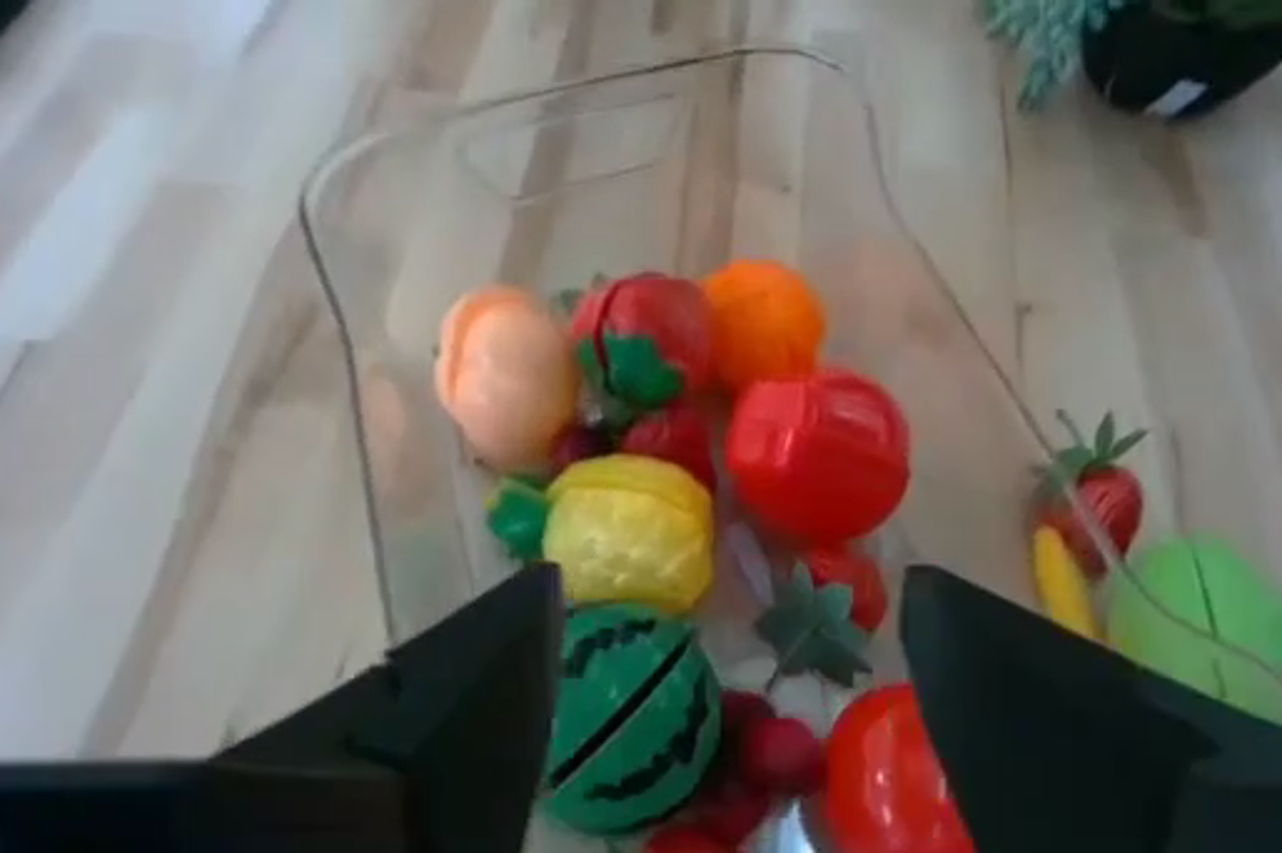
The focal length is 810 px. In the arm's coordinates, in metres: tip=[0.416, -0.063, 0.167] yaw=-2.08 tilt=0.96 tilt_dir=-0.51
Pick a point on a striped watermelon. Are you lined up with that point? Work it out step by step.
Striped watermelon: at (632, 714)
Spot straight below the gripper: (698, 783)
Gap right in the image ≈ -0.017 m
Gap up in the image ≈ 0.014 m
Image right, in the arm's axes = (cos(yaw), sin(yaw)) = (cos(-2.08), sin(-2.08)) = (-0.487, -0.873)
Image up, in the arm's axes = (-sin(yaw), cos(yaw)) = (0.873, -0.487)
Move = gap right × image right + gap up × image up = -0.017 × (-0.487, -0.873) + 0.014 × (0.873, -0.487) = (0.021, 0.008) m
Target = tip + move = (0.416, -0.063) + (0.021, 0.008) = (0.437, -0.055) m
Distance to move = √(0.021² + 0.008²) = 0.022 m
Lined up (within 0.02 m)? 0.022 ≥ 0.02, so no
